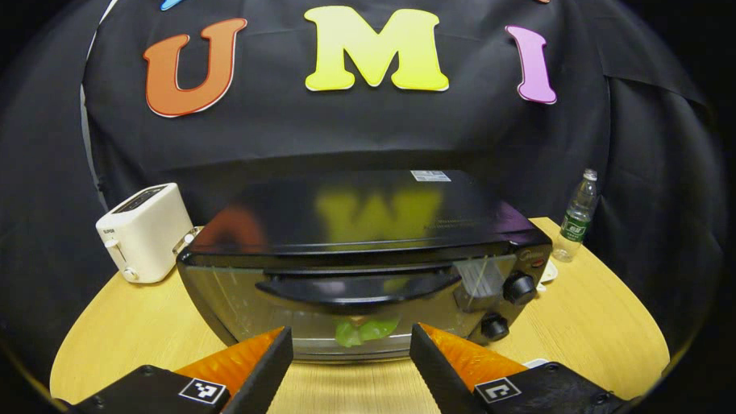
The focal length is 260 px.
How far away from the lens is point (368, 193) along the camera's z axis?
0.852 feet

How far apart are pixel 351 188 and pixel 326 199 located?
40 mm

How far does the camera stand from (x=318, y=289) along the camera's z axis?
0.513 ft

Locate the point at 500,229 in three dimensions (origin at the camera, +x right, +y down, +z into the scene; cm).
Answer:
(10.5, 1.9, 18.4)

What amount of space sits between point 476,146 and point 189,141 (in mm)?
663

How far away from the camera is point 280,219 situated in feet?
0.678

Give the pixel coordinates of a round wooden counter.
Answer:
[600, 320]

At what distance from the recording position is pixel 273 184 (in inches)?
11.78

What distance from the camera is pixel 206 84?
427 mm

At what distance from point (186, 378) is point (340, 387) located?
21.6 cm

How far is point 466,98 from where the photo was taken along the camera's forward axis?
0.525m

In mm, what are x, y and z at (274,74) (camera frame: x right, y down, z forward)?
(-191, -322, 451)

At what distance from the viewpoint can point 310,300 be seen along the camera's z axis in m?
0.149

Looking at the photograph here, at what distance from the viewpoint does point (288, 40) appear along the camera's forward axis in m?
0.430

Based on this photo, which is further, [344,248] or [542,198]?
[542,198]

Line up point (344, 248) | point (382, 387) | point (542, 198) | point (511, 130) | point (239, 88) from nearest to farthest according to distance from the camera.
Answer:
point (344, 248)
point (382, 387)
point (239, 88)
point (511, 130)
point (542, 198)

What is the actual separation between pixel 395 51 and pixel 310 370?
661 mm

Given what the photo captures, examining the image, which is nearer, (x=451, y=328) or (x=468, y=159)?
(x=451, y=328)
